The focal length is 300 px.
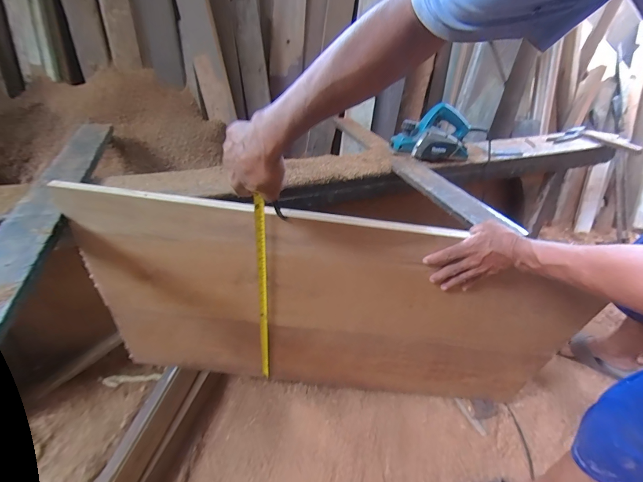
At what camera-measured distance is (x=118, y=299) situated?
72.4 cm

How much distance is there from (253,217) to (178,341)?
1.603ft

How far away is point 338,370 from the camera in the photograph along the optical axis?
0.86 meters

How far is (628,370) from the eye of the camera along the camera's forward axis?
0.88m

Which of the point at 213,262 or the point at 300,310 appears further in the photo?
the point at 300,310

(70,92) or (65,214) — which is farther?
(70,92)

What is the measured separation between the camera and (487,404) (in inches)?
35.36

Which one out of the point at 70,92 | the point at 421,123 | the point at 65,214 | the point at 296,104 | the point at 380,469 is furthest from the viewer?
the point at 70,92

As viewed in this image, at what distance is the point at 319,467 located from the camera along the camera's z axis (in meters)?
0.84

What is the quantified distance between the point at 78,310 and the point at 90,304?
34mm

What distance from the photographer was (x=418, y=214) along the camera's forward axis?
3.354 feet

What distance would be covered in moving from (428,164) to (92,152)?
984 mm

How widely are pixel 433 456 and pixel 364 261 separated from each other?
671 mm

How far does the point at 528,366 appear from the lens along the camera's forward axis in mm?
789

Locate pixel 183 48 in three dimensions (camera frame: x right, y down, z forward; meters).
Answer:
(-0.647, -0.900, 1.390)

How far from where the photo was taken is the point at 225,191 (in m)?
0.75

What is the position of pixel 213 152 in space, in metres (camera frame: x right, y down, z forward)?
(-0.460, -0.374, 1.261)

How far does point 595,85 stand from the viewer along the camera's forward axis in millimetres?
1633

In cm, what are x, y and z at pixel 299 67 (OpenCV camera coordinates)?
(-10.7, -85.2, 146.4)

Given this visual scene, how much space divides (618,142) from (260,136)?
162.7cm

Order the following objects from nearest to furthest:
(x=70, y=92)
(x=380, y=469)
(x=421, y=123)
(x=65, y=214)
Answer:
(x=65, y=214) < (x=380, y=469) < (x=421, y=123) < (x=70, y=92)

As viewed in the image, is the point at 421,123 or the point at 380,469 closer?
the point at 380,469

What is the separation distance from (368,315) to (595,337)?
780 mm
